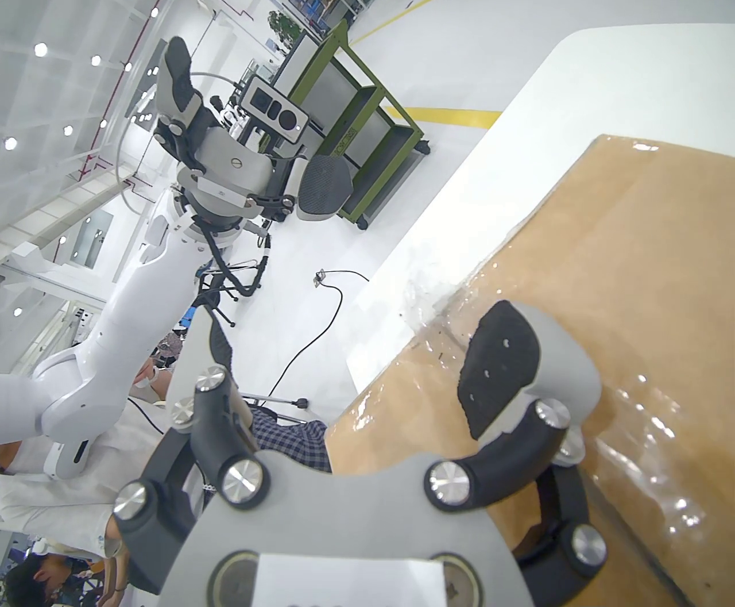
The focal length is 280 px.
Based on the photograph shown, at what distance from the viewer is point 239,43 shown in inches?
177.18

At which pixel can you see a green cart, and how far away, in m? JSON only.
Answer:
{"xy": [349, 115], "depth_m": 1.508}

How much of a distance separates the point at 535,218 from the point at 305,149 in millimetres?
1780

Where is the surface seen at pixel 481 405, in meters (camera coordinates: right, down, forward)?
(0.040, 0.037, 0.087)

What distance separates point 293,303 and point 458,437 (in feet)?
6.968

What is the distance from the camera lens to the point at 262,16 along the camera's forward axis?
4338mm

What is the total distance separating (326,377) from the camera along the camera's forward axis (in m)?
1.502

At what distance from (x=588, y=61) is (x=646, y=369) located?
44.2cm

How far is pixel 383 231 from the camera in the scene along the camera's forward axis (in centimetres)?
165.3

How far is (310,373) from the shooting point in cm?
161.5

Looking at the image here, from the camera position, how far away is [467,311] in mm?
140

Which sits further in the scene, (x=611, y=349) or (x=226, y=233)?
(x=226, y=233)

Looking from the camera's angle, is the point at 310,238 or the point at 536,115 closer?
the point at 536,115

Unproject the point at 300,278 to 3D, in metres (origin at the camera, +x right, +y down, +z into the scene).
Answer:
(-0.485, -0.110, 2.256)

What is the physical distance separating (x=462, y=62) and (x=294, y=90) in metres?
1.205

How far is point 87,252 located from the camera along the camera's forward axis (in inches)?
185.25

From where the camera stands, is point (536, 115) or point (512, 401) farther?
point (536, 115)

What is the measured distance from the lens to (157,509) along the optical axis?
56 mm
